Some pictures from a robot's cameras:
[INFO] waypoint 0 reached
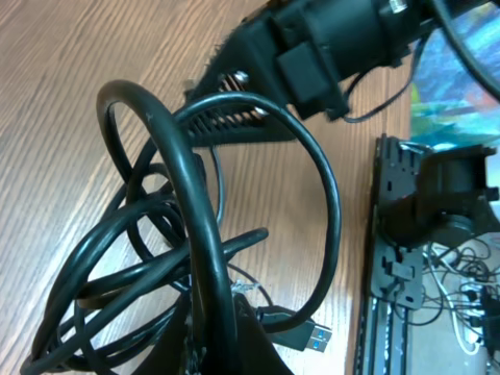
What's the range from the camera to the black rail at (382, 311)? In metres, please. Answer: In this image, the depth of the black rail at (382, 311) is roughly 0.419m.
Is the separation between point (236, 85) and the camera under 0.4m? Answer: Yep.
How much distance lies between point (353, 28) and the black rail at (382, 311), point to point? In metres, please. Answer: The actual distance between point (353, 28) and the black rail at (382, 311) is close to 0.350m.
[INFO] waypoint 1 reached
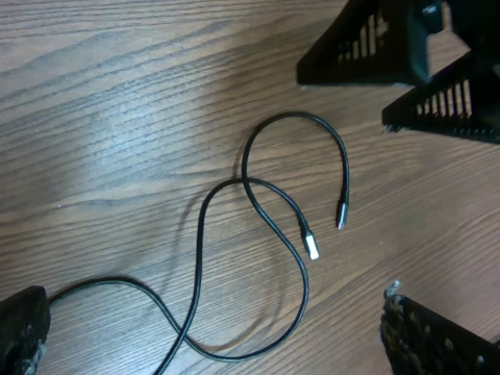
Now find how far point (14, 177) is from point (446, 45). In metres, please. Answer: The distance separating point (446, 45) and point (14, 177) is roughly 0.487m.
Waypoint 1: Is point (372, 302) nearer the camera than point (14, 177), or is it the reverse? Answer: Weighing point (372, 302) against point (14, 177) for camera distance, the nearer is point (14, 177).
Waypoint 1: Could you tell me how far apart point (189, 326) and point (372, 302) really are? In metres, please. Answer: The 3D distance between point (189, 326) and point (372, 302) comes to 0.228m.
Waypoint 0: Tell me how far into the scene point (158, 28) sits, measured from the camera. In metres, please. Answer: The distance between the lens and point (158, 28) is 0.513m.
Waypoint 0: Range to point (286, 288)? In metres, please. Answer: From the lens, point (286, 288) is about 0.415m away.
